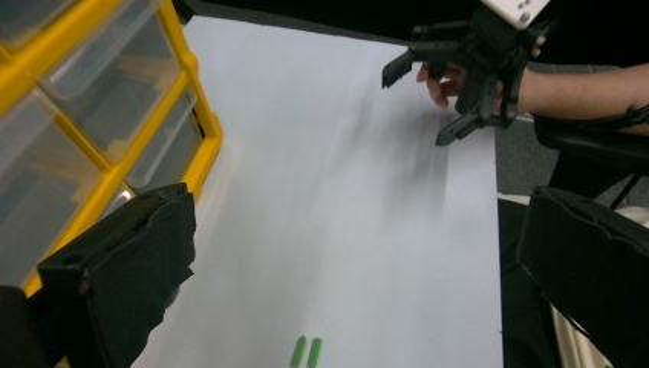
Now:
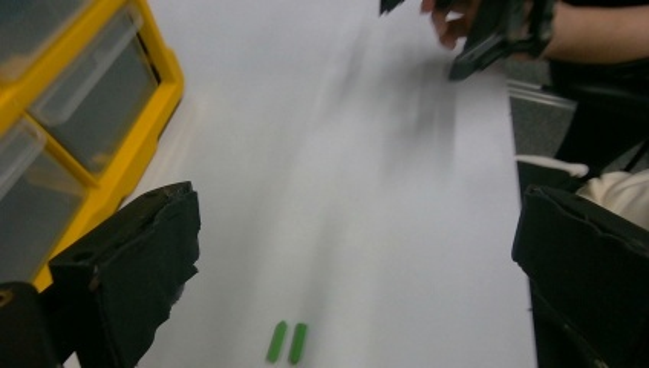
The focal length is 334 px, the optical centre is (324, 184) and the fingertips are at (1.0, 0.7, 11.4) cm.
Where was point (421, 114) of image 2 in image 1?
[418, 162]
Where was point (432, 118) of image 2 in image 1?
[427, 167]
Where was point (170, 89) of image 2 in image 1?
[213, 142]
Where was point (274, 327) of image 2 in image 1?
[296, 341]
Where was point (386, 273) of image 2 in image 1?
[385, 299]
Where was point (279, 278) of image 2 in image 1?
[299, 301]
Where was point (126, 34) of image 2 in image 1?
[185, 112]
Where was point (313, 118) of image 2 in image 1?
[328, 164]
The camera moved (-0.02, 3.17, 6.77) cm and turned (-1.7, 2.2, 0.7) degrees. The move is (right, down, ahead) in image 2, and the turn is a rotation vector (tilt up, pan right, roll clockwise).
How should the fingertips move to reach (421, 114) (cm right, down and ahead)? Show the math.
In image 1: (418, 162)
Lens distortion: small
Corrected for the turn = (418, 162) rotated by (1.7, -2.2, -0.7) degrees = (404, 151)
Shift in y = 151 - 114 = 37 px
Pixels from centre = 151 - 184 = -33 px
Depth = (focal length * move down - pixels from centre * move ahead) / shift = (334 * 3.17 - (-33) * 6.77) / 37 = (1058.78 - (-223.41)) / 37 = 1282.19 / 37 = 34.7 cm
Right of the camera = (x - centre x) * depth / focal length = (421 - 324) * 34.7 / 334 = 10.1 cm
Down from the camera = (y - centre y) * depth / focal length = (114 - 184) * 34.7 / 334 = -7.3 cm
From the fingertips = (right, down, depth) - fingertips = (10.1, -7.3, 34.7) - (1.0, 0.7, 11.4) = (9.1, -8.0, 23.3) cm
Between the fingers? no
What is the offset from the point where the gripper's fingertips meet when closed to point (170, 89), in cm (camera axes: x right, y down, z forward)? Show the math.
In image 1: (213, 142)
Lens distortion: small
Corrected for the turn = (213, 142) rotated by (1.7, -2.2, -0.7) degrees = (197, 133)
Shift in y = 133 - 89 = 44 px
Pixels from centre = 133 - 184 = -51 px
Depth = (focal length * move down - pixels from centre * move ahead) / shift = (334 * 3.17 - (-51) * 6.77) / 44 = (1058.78 - (-345.27)) / 44 = 1404.05 / 44 = 31.9 cm
Right of the camera = (x - centre x) * depth / focal length = (170 - 324) * 31.9 / 334 = -14.7 cm
Down from the camera = (y - centre y) * depth / focal length = (89 - 184) * 31.9 / 334 = -9.1 cm
From the fingertips = (right, down, depth) - fingertips = (-14.7, -9.1, 31.9) - (1.0, 0.7, 11.4) = (-15.7, -9.8, 20.5) cm
Between the fingers? no
